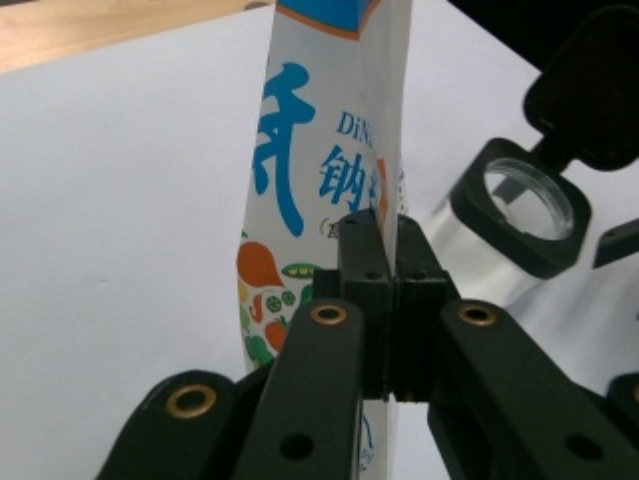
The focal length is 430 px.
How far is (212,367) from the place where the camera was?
0.714ft

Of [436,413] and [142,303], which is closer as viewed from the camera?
[436,413]

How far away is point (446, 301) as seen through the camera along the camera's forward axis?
0.08 metres

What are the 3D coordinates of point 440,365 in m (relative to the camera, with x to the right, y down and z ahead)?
(0.022, 0.023, 0.077)

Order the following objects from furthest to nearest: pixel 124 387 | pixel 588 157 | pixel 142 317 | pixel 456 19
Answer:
pixel 456 19 > pixel 588 157 > pixel 142 317 > pixel 124 387

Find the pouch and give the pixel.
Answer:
(328, 151)

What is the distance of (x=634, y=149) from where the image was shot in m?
0.24

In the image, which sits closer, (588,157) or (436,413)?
(436,413)

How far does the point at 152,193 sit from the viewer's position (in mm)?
265

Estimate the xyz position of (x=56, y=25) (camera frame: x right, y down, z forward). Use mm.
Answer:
(-207, -169, 342)

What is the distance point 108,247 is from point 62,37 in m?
0.21

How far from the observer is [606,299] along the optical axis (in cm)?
33.0

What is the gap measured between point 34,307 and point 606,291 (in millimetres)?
384

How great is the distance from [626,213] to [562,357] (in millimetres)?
198

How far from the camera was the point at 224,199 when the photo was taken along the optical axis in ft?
0.91

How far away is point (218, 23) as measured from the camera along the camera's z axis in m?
0.39

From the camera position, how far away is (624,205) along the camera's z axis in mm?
403

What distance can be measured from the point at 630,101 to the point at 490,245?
0.11 metres
